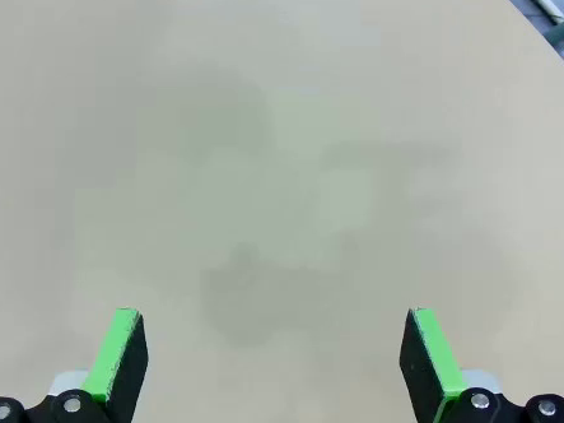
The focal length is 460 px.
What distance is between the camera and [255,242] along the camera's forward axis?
0.27m

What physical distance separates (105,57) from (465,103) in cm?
24.4

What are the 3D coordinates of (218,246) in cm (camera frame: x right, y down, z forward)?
(-3.6, 2.0, 26.0)

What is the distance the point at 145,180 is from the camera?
25.4 centimetres

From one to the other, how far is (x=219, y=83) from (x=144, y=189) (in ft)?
0.25

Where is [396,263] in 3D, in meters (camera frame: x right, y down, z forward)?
(0.072, 0.032, 0.283)

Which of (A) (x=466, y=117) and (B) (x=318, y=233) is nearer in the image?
(B) (x=318, y=233)

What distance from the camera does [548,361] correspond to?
1.003 feet

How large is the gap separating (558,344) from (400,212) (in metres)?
0.18

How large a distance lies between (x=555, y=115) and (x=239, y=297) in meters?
0.29

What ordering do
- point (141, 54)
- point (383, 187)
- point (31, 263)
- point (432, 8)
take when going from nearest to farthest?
point (31, 263) < point (141, 54) < point (383, 187) < point (432, 8)

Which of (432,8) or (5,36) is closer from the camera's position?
(5,36)

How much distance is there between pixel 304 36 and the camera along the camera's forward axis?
283 millimetres

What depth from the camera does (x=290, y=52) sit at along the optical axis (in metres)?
0.28

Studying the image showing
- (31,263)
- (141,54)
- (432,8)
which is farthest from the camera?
(432,8)

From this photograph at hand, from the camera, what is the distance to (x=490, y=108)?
12.28 inches

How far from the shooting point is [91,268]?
0.798 feet

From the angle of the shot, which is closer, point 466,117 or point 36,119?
point 36,119

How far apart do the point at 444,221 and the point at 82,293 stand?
0.23m

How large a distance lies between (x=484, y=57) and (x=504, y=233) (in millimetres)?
133

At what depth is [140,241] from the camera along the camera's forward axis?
0.823 feet

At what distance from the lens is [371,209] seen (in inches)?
11.12

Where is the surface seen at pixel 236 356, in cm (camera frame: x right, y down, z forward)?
(-2.6, 8.3, 25.7)
